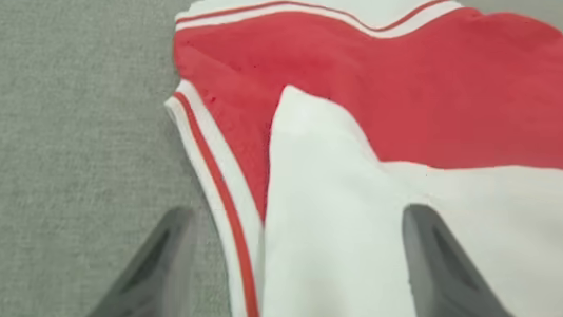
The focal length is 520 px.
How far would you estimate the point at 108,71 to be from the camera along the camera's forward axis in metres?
0.215

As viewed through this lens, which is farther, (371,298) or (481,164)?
(481,164)

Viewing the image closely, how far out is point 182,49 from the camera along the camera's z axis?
226 mm

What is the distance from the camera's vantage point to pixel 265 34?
0.779 feet

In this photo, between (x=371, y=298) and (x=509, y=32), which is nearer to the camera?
(x=371, y=298)

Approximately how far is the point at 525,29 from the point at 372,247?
194mm

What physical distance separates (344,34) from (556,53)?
0.131 m

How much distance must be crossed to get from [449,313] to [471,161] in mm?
150

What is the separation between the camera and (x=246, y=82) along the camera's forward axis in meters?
0.216

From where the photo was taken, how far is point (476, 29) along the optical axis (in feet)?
0.931

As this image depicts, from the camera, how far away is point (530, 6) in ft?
1.202

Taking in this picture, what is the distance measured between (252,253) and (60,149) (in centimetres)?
7.9

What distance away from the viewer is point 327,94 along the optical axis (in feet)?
0.719

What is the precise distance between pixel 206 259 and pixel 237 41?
110 mm

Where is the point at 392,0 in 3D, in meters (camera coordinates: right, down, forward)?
(0.065, -0.092, 0.305)

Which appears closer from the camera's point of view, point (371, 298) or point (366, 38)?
point (371, 298)

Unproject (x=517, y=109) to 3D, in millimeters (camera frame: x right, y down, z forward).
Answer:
(115, -24, 249)

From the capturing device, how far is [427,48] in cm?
27.2

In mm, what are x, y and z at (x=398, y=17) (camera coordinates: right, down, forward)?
(65, -78, 290)

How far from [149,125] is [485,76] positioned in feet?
0.565

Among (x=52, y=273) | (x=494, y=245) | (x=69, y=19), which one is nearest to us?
(x=52, y=273)

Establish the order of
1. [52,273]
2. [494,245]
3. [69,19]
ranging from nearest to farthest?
[52,273] < [494,245] < [69,19]

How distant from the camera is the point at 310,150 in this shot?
0.620 ft
